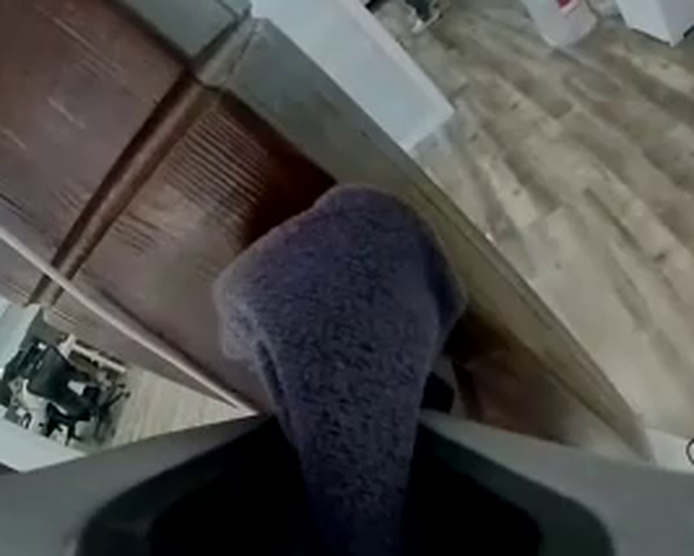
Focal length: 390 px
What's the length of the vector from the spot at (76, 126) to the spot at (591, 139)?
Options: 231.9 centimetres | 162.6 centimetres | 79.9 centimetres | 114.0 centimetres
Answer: 162.6 centimetres
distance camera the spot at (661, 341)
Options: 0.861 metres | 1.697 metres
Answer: 0.861 metres
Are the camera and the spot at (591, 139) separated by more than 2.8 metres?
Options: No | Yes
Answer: No
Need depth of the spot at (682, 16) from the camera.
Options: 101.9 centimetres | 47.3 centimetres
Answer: 101.9 centimetres
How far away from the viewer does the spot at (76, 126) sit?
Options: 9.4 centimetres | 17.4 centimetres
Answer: 9.4 centimetres
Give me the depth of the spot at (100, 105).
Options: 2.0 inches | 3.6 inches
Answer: 3.6 inches
